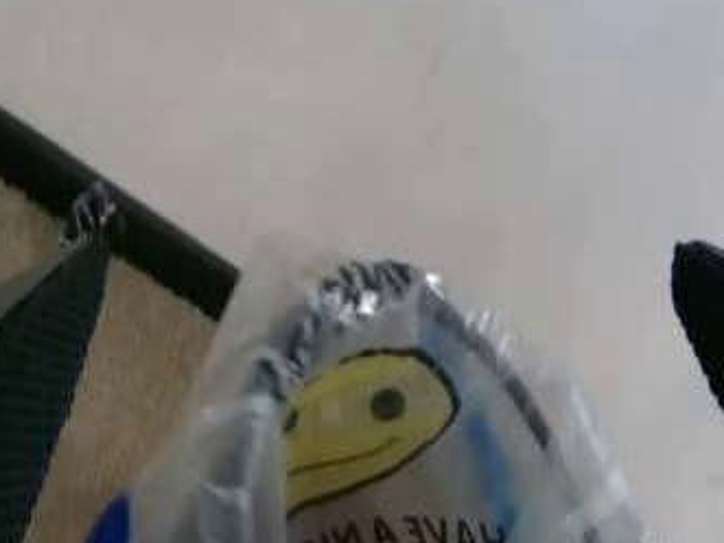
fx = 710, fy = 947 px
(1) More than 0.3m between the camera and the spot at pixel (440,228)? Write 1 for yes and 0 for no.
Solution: 1
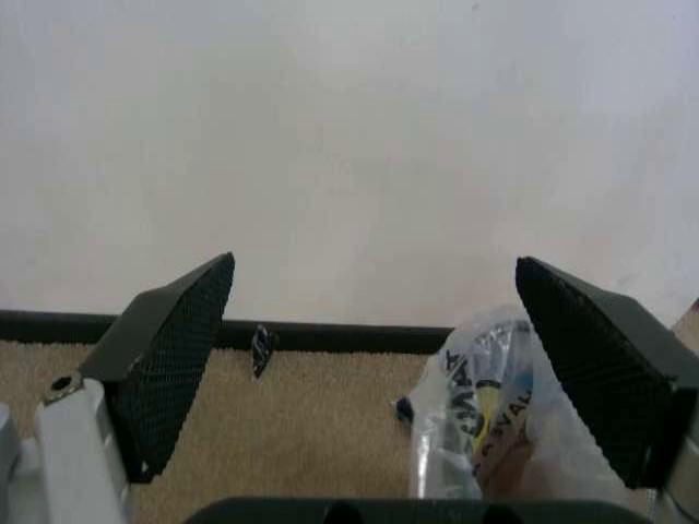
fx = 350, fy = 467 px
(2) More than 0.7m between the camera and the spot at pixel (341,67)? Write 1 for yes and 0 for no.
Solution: 0
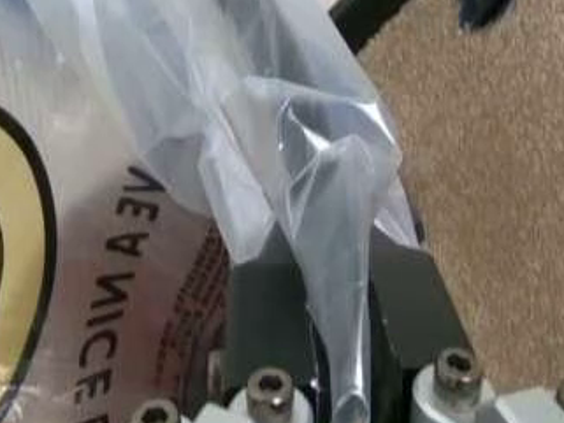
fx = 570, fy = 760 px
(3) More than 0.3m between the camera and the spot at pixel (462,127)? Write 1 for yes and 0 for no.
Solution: 1
